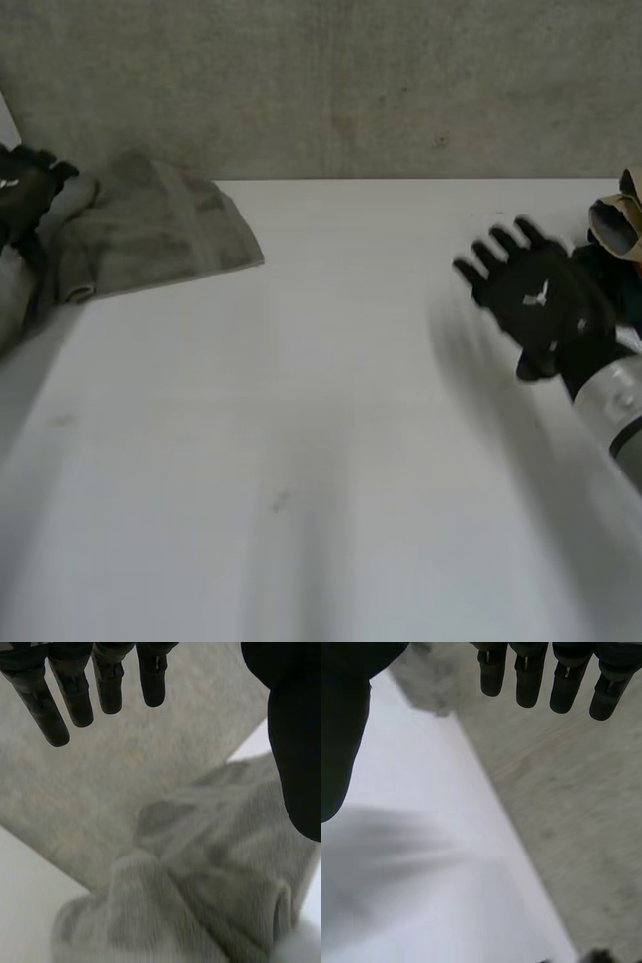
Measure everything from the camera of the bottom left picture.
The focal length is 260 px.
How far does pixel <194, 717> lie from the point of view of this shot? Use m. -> 0.540 m
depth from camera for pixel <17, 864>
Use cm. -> 42.6 cm
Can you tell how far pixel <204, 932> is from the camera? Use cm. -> 19.7 cm
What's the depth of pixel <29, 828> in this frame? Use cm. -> 49.6 cm
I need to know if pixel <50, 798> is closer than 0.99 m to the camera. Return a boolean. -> True
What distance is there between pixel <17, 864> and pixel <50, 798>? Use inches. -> 5.3 in
